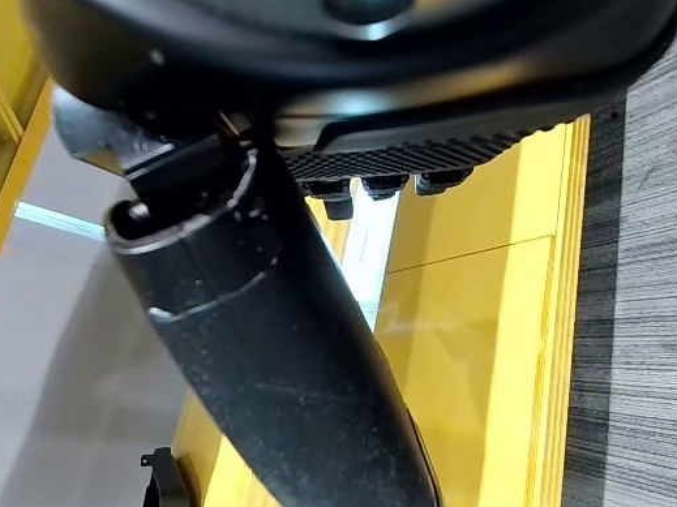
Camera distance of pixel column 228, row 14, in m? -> Looks like 0.05 m.
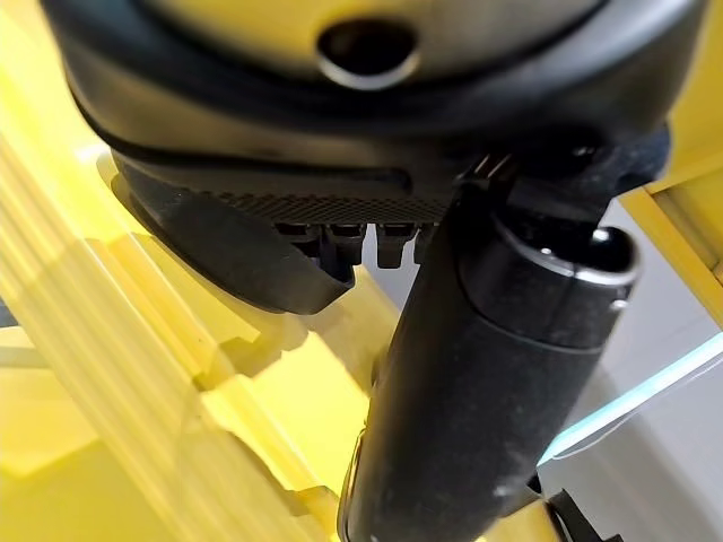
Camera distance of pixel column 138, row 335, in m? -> Looks like 0.11 m.
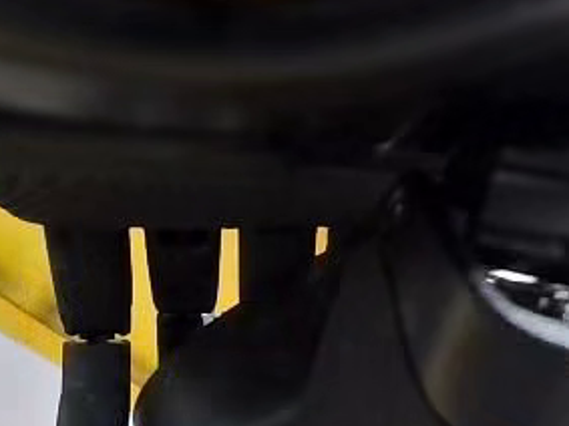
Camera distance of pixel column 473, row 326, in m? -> Looks like 0.06 m.
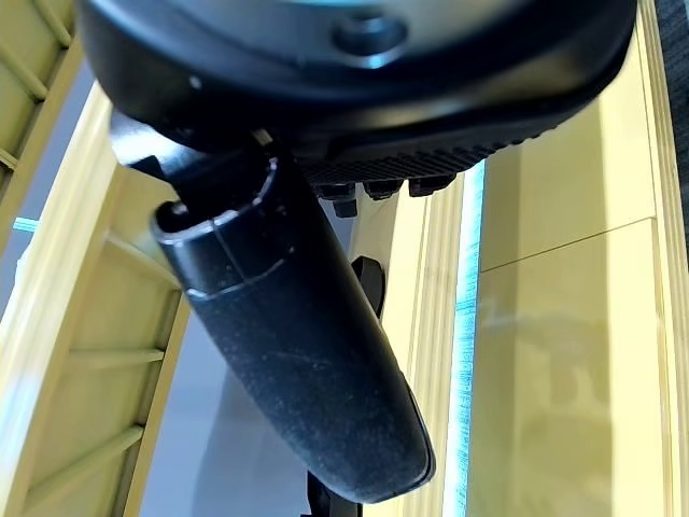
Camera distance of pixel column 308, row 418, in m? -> Looks like 0.08 m.
